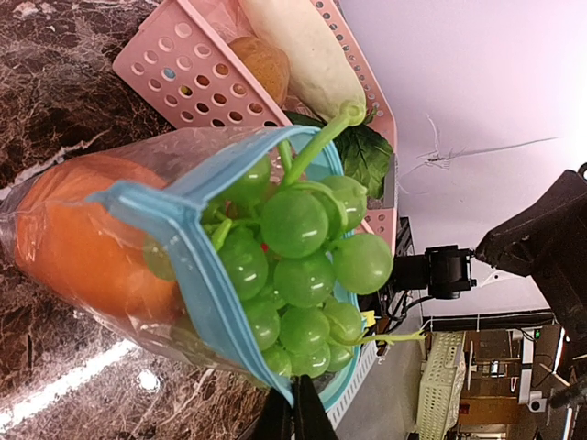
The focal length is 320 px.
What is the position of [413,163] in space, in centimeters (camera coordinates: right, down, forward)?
(29.3, -13.2, 67.4)

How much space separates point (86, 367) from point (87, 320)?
2.6cm

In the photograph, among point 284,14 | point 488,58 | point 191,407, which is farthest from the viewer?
point 488,58

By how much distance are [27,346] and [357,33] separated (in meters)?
0.791

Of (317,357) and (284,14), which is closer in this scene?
(317,357)

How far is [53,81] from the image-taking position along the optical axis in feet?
0.430

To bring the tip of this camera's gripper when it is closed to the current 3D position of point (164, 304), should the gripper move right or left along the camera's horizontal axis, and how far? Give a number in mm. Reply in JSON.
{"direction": "left", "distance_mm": 33}

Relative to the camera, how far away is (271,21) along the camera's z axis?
234 millimetres

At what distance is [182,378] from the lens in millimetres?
182

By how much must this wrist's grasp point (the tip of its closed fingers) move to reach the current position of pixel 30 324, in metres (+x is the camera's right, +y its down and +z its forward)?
(-0.127, -0.003, 0.020)

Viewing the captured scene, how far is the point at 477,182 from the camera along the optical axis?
1.994 feet

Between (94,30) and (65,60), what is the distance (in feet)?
0.104

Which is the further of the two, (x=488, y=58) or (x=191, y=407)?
(x=488, y=58)

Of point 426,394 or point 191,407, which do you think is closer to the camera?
point 191,407

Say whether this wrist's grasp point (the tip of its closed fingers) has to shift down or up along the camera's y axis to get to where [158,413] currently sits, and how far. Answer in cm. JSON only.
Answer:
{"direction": "down", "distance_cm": 6.7}

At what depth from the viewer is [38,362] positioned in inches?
4.40

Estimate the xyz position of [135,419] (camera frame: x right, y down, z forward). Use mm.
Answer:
(-90, 119, 148)

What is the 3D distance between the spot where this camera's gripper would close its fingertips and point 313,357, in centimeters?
1.3

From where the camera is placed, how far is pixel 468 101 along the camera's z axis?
0.564 m

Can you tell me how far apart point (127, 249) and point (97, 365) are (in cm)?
11.7

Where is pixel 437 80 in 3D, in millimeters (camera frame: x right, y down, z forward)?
(331, -308, 585)

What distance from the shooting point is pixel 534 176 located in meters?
0.531

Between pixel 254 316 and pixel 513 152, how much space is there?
27.55 inches

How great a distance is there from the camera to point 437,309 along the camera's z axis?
73.1 cm

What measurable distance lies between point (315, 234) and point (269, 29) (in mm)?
236

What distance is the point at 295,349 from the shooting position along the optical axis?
0.321 feet

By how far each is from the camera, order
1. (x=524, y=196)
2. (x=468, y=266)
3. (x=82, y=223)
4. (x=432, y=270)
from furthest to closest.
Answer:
(x=524, y=196) > (x=432, y=270) > (x=468, y=266) > (x=82, y=223)
